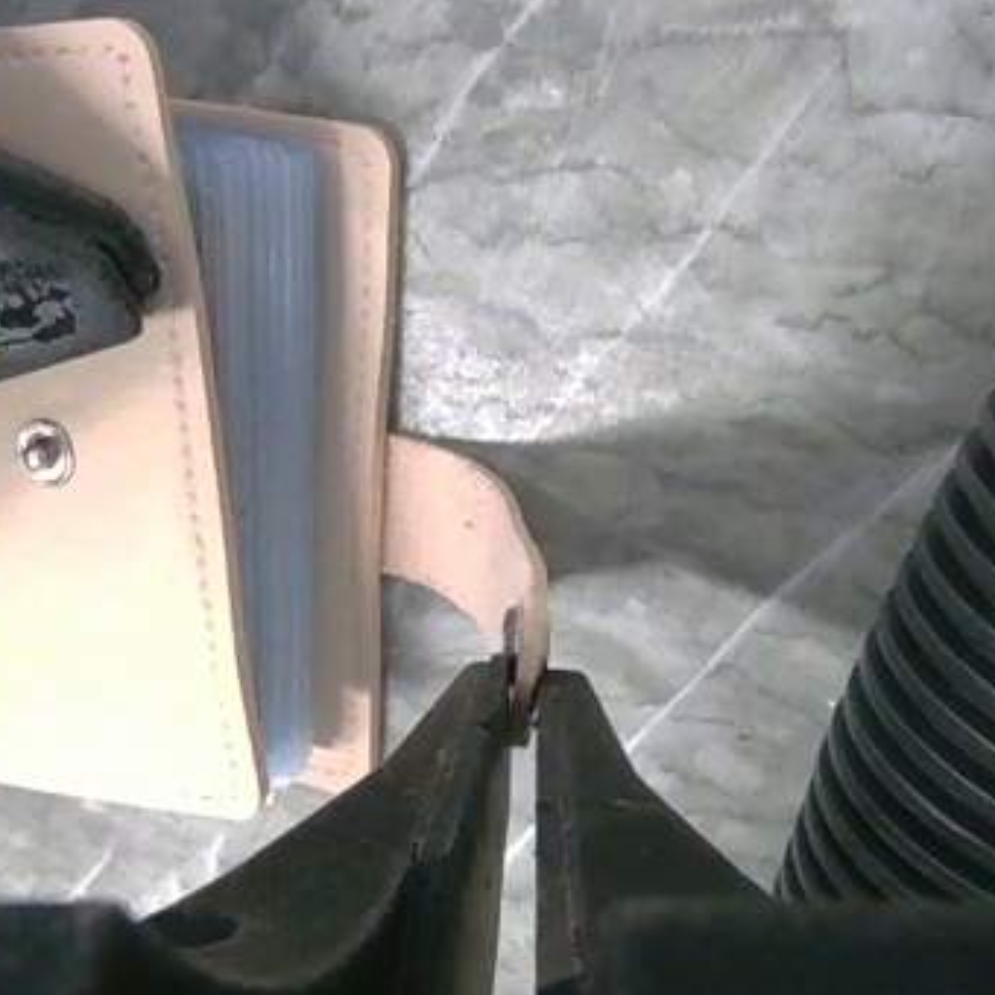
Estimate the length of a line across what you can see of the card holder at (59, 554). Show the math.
True span: about 10.2 cm
Edge pixels: (146, 37), (229, 814)
Span in pixels = sqrt((229 - 146)^2 + (814 - 37)^2) = 781 px
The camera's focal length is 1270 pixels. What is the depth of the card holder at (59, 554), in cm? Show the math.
Depth = focal length * true span / span in pixels = 1270 * 10.2 / 781 = 16.6 cm
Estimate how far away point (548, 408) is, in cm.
17.2
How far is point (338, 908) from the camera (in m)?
0.078
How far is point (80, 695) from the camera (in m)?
0.179
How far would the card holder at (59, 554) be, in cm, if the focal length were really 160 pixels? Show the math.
Depth = focal length * true span / span in pixels = 160 * 10.2 / 781 = 2.1 cm
